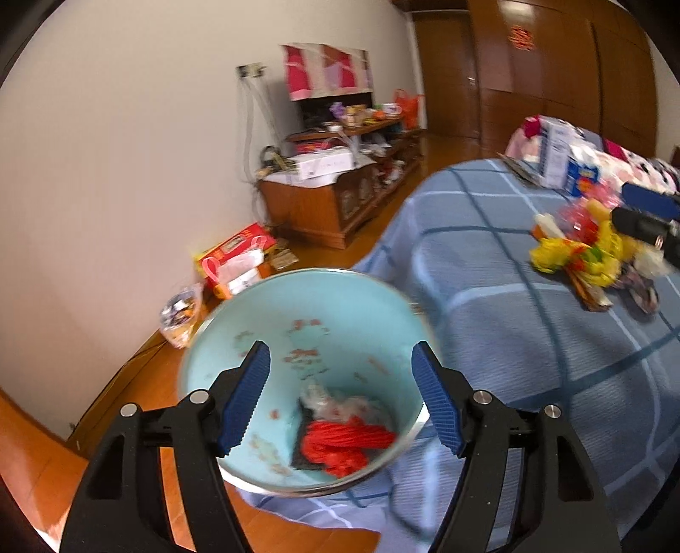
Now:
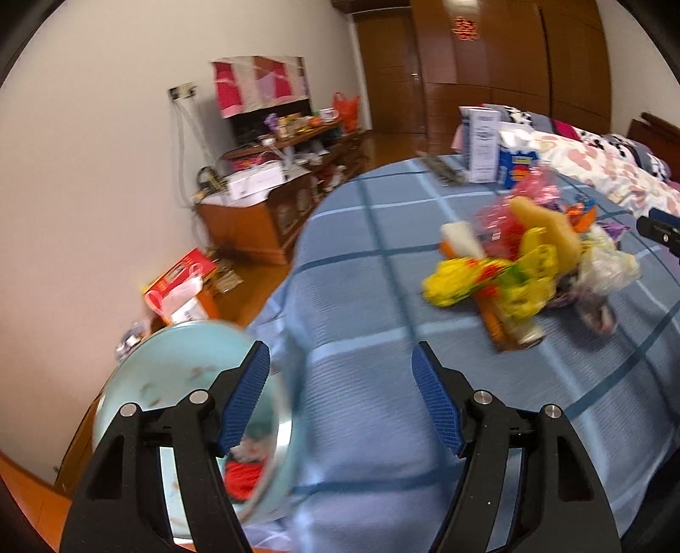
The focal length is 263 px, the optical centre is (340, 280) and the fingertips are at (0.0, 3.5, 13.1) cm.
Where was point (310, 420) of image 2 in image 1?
[462, 351]
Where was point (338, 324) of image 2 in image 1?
[469, 277]
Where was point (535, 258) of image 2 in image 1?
[608, 243]
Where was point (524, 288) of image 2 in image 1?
[602, 264]
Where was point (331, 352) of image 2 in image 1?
[470, 297]
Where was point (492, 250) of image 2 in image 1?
[572, 239]
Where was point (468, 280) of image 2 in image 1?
[564, 254]
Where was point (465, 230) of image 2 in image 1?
[551, 221]
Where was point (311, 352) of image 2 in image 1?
[452, 297]
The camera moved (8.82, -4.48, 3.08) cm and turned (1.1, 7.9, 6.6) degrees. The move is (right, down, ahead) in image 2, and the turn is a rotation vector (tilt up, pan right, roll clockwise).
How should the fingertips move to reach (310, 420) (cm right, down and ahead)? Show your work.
Same point in image 1: (462, 351)
Lens distortion: too large to triangulate
Depth ≈ 16.7 cm
Right of the camera ≈ -2.2 cm
Down from the camera ≈ 9.9 cm
From the fingertips = (right, down, depth) - fingertips = (-2.2, 9.9, 16.7) - (0.0, 3.5, 13.1) = (-2.2, 6.4, 3.6) cm
Between the fingers? no
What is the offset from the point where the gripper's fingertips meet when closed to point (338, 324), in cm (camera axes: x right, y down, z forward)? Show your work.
Same point in image 1: (469, 277)
Lens distortion: too large to triangulate
Depth ≈ 19.8 cm
Right of the camera = (x - centre x) × depth / focal length = (338 - 340) × 19.8 / 263 = -0.2 cm
Down from the camera = (y - centre y) × depth / focal length = (324 - 280) × 19.8 / 263 = 3.3 cm
From the fingertips = (right, down, depth) - fingertips = (-0.2, 3.3, 19.8) - (0.0, 3.5, 13.1) = (-0.2, -0.2, 6.7) cm
Between the fingers? no
